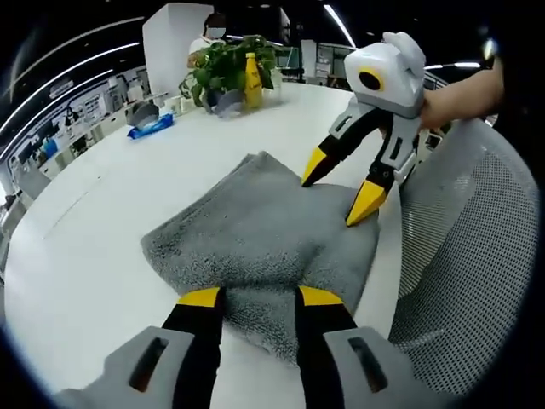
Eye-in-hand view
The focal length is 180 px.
Estimate how far from the lens the surface at x=171, y=148 is. ~35.4 cm
Range to the surface at x=263, y=195? ~17.8 cm
What distance is the surface at x=323, y=232 from the camera at? ~14.9 cm
Say the depth of the surface at x=151, y=136. ~44.7 cm
Which of the two, the surface at x=392, y=136 or the surface at x=191, y=77, is further from the camera? The surface at x=191, y=77
